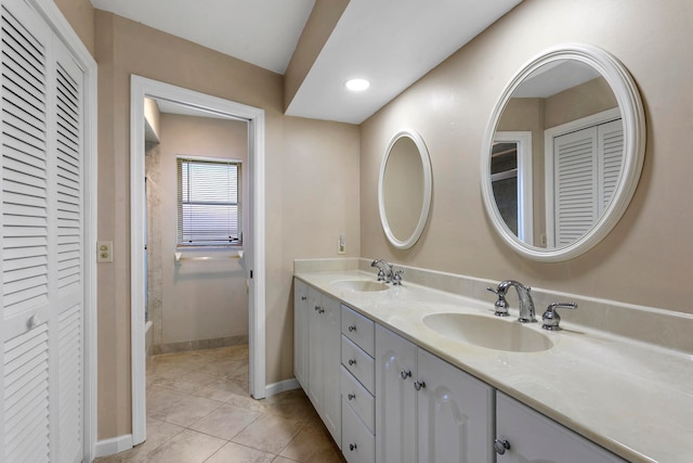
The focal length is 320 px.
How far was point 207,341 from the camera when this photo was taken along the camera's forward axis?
131 inches

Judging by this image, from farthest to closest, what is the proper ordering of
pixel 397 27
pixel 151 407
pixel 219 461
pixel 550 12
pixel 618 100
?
pixel 151 407
pixel 219 461
pixel 397 27
pixel 550 12
pixel 618 100

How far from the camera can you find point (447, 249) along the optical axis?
1694mm

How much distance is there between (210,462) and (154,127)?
8.72ft

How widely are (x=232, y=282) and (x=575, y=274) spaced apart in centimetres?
311

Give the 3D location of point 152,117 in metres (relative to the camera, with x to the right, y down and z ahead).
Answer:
(-1.68, -0.98, 2.78)

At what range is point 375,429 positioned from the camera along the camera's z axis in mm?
1287

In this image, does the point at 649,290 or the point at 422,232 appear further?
the point at 422,232

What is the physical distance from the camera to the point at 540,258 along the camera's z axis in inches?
46.8

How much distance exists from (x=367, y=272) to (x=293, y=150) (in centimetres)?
111

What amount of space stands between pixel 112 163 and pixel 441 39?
183cm

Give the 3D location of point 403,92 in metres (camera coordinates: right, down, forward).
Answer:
(0.36, -0.89, 2.06)

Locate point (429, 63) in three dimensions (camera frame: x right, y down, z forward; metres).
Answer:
(0.44, -0.89, 1.71)

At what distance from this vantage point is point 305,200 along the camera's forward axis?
8.26 ft

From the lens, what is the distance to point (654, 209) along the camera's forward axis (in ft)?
2.92

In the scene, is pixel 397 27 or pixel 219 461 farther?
pixel 219 461

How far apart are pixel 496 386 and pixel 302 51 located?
6.38 feet

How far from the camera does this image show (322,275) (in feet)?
7.76

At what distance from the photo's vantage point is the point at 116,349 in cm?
179

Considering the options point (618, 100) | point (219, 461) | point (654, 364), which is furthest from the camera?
point (219, 461)

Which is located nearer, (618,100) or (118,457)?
(618,100)

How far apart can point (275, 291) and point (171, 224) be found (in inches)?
61.6

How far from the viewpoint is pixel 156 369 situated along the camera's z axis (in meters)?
2.84
